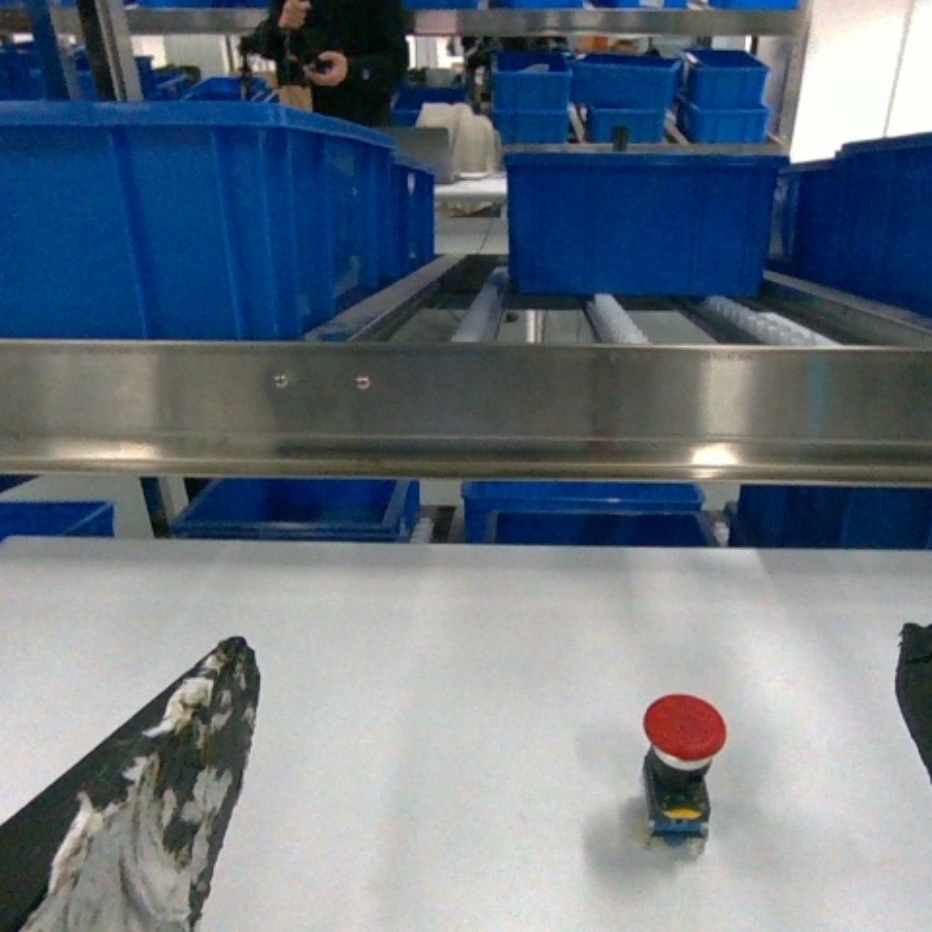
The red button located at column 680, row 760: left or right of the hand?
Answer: right
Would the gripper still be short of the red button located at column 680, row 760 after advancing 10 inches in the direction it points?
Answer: no
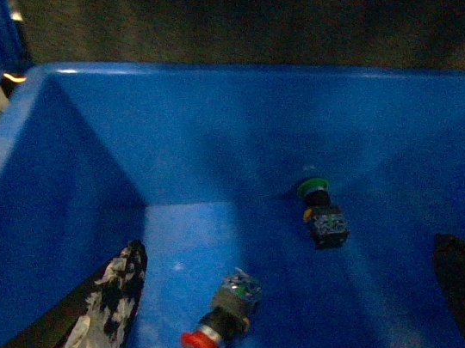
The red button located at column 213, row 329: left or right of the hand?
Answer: left
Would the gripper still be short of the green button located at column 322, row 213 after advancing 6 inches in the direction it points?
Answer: yes
